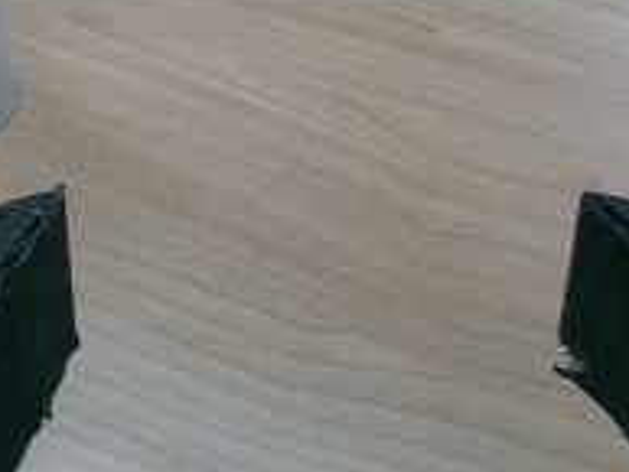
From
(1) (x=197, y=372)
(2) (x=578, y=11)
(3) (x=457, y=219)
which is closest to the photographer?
(1) (x=197, y=372)

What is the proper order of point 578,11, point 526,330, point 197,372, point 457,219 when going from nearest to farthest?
point 197,372
point 526,330
point 457,219
point 578,11

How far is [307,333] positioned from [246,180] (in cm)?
6.0

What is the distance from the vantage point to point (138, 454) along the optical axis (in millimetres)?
183

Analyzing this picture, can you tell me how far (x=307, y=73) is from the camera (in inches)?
10.89

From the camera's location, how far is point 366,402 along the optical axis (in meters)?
0.199

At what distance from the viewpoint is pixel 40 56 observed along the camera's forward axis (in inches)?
10.44

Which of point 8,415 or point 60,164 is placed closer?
point 8,415

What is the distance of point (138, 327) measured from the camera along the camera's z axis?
0.203m

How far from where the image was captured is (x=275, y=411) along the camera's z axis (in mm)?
194

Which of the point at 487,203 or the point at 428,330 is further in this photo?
the point at 487,203

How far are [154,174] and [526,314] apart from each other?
127 millimetres

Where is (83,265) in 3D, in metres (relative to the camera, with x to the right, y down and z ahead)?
(-0.071, 0.009, 0.213)

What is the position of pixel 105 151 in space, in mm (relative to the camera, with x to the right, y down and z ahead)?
(-73, -30, 241)

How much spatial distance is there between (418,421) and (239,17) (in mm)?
181

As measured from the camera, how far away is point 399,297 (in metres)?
0.220

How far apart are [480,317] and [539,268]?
0.029 metres

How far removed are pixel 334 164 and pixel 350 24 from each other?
0.082 metres

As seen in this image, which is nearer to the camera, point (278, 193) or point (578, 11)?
point (278, 193)

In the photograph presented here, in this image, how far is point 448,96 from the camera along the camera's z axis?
0.277 m

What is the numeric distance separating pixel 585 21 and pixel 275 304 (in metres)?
0.201

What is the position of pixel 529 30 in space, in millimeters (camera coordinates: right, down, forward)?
(92, -89, 307)

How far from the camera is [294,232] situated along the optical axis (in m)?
0.230
